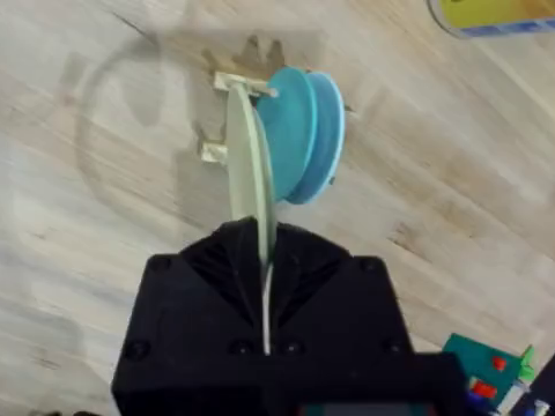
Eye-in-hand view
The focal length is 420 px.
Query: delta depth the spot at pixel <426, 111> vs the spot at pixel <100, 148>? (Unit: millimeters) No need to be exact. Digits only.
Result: 85
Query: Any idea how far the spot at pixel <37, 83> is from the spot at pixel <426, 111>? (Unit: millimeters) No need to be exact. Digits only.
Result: 383
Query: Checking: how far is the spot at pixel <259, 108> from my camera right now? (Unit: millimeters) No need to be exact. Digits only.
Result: 386
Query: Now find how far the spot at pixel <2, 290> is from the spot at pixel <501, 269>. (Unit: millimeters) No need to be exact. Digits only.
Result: 587
